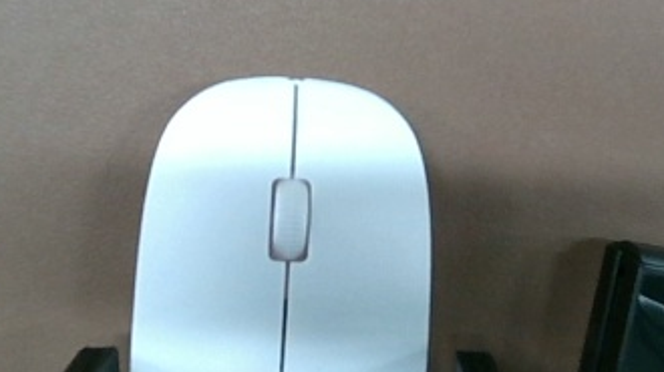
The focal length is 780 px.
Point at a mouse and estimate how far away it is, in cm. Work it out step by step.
Location: (280, 302)
Edge pixels: (134, 318), (428, 325)
Apparent span = √((428 - 134)² + (325 - 318)²) = 294 px
Actual span ≈ 5.7 cm
Distance = focal length × actual span / apparent span = 780 × 5.7 / 294 = 15.1 cm
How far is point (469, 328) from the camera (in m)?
0.178
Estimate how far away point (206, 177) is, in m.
0.152
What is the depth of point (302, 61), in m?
0.172
